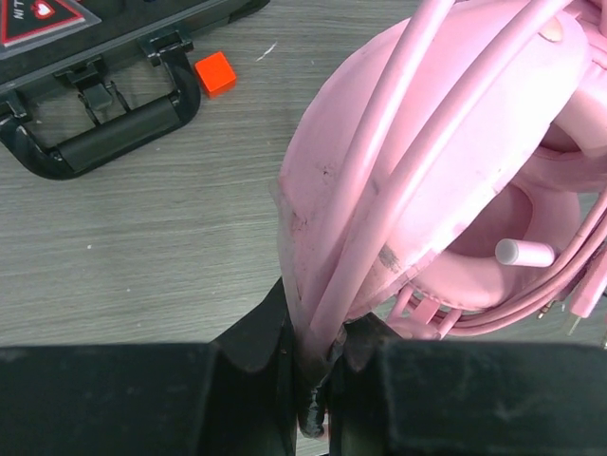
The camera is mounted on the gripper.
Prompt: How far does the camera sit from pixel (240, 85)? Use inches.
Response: 14.1

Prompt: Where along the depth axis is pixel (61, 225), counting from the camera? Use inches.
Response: 12.8

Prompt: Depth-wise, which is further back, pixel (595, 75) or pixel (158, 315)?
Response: pixel (158, 315)

